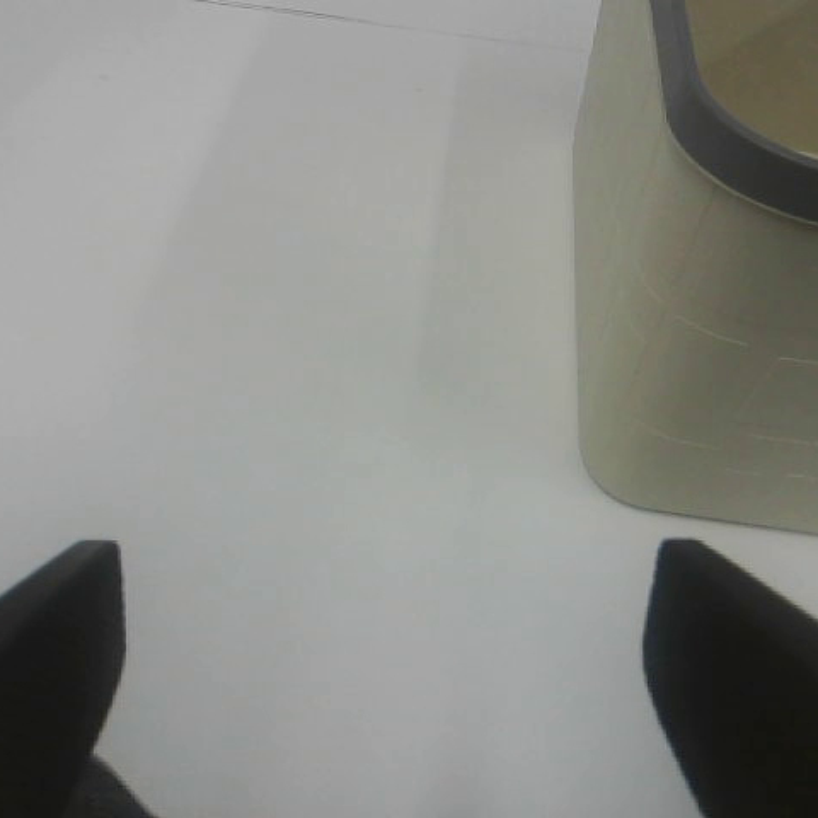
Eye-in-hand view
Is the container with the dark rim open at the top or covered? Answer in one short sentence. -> It is open at the top, with no lid on the part in view.
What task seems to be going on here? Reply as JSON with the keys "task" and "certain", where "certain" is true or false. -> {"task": "possibly moving toward or away from a container on a white surface", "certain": false}
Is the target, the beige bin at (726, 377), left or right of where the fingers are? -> Right, no doubt.
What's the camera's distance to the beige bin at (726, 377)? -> Roughly 32.3 cm from the viewpoint.
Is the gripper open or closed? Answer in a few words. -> Open, fingers wide apart.
